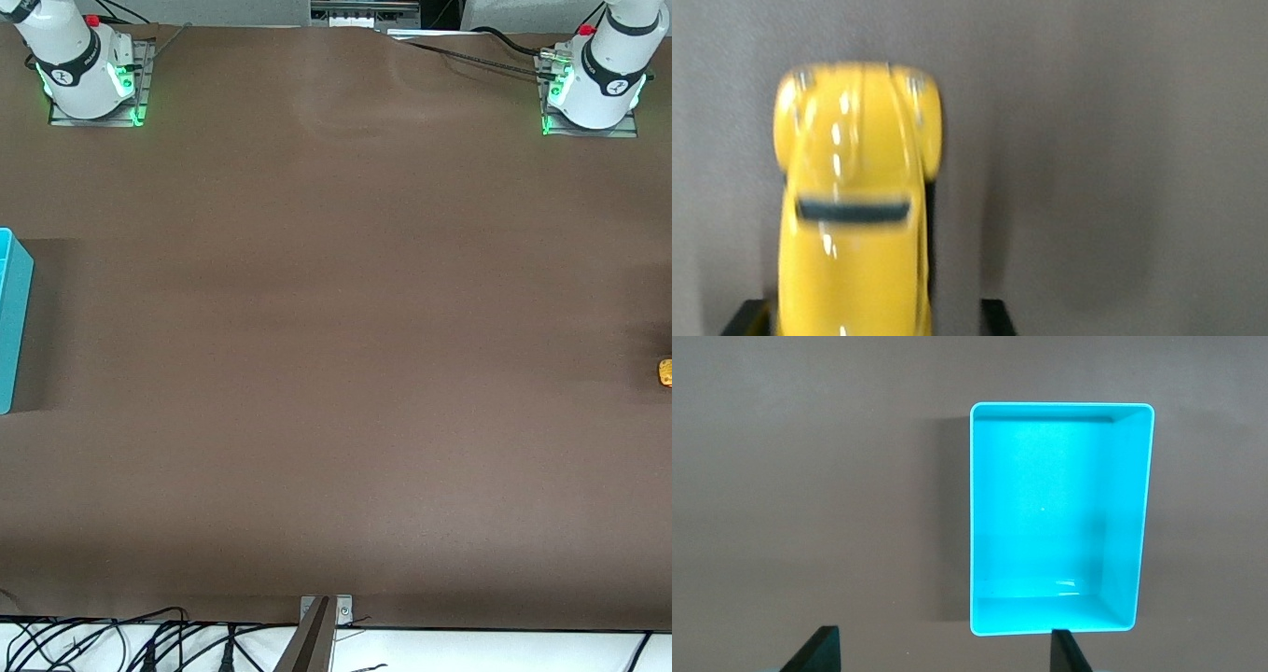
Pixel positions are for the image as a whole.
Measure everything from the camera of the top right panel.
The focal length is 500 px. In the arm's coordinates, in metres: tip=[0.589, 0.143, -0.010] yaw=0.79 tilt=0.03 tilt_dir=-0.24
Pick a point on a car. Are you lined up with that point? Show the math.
Car: pixel (856, 242)
Going straight down, the gripper lands at: (874, 320)
Gap right in the picture: about -0.002 m
Gap up in the picture: about 0.037 m
Picture right, in the arm's axes = (cos(yaw), sin(yaw)) = (cos(0.79), sin(0.79)) = (0.704, 0.710)
Picture up, in the arm's axes = (-sin(yaw), cos(yaw)) = (-0.710, 0.704)
Move = gap right * picture right + gap up * picture up = -0.002 * (0.704, 0.710) + 0.037 * (-0.710, 0.704) = (-0.028, 0.025) m
Goal = tip + move = (0.589, 0.143) + (-0.028, 0.025) = (0.561, 0.168) m
Distance to move = sqrt((-0.028)^2 + 0.025^2) = 0.038 m
Lined up (within 0.02 m)? 0.038 >= 0.02, so no
